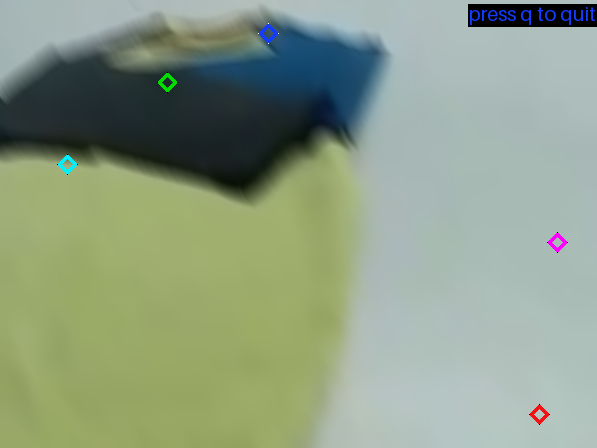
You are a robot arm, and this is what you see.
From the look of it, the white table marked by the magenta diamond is 20 cm from the camera.
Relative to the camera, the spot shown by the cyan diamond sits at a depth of 26 cm.
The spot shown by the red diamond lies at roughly 15 cm from the camera.
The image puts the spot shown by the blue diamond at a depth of 37 cm.
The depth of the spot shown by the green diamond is 32 cm.
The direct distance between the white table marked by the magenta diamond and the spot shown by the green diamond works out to 27 cm.
